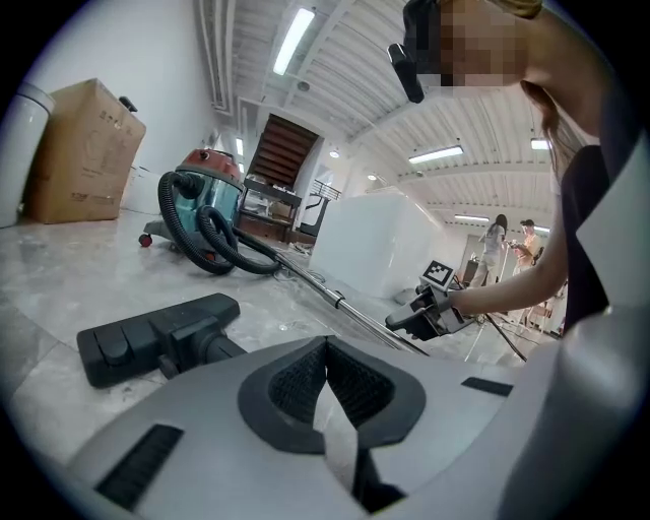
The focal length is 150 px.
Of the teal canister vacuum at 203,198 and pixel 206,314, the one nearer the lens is pixel 206,314.
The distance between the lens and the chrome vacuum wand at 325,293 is 0.467 m.
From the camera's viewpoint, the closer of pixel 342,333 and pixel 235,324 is pixel 235,324.
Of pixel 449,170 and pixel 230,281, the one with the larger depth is pixel 449,170.
